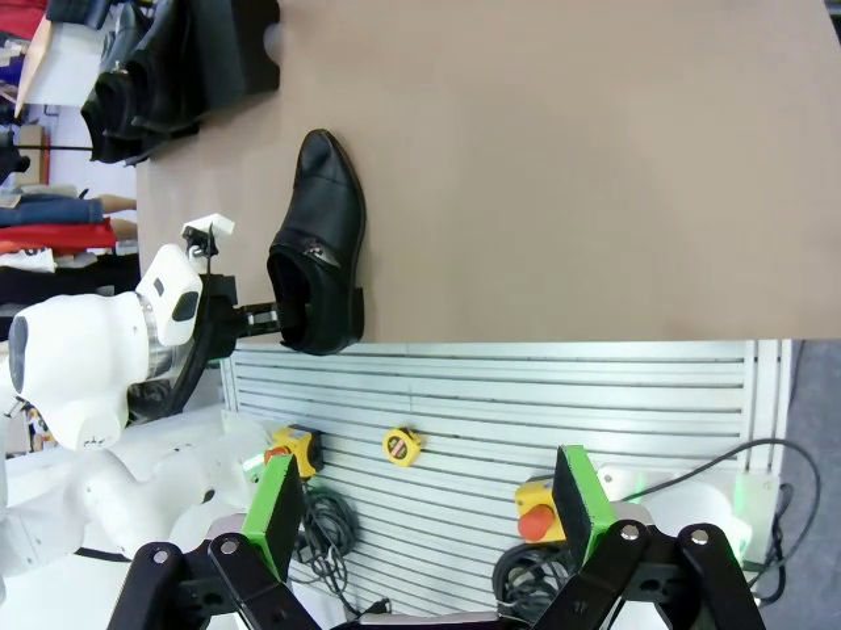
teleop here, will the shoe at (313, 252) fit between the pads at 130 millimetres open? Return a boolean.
True
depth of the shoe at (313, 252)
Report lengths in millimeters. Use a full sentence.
The distance from the camera to the shoe at (313, 252) is 516 millimetres.
